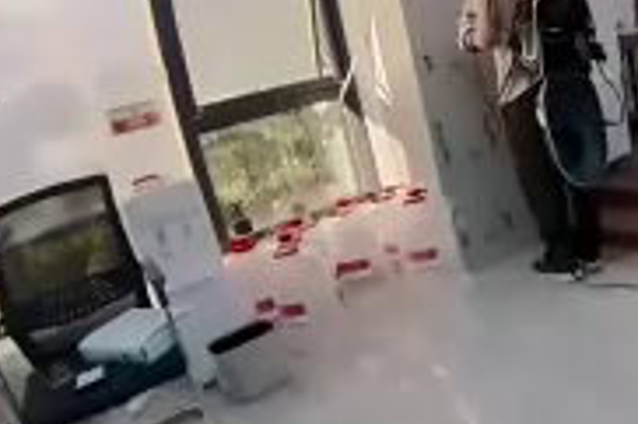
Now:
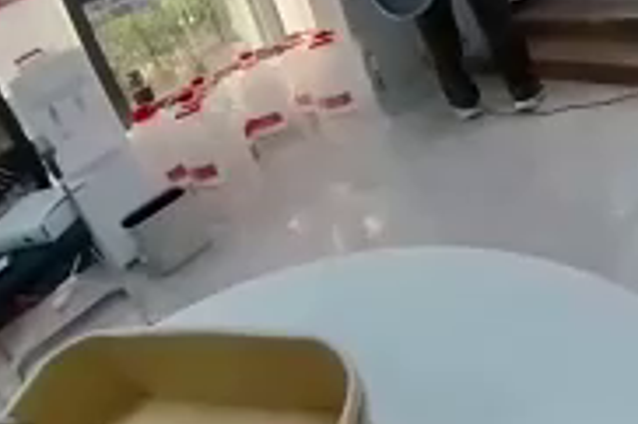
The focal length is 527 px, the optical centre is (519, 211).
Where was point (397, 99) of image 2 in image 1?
[479, 256]
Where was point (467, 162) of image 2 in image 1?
[541, 325]
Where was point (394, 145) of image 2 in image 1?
[472, 301]
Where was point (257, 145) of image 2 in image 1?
[344, 288]
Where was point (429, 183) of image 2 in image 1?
[505, 348]
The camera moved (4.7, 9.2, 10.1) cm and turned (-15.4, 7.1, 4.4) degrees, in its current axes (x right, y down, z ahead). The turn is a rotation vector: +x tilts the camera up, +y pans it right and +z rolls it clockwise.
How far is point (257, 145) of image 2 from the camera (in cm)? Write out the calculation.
In image 1: (344, 288)
Lens distortion: too large to triangulate
Estimated depth: about 219.4 cm
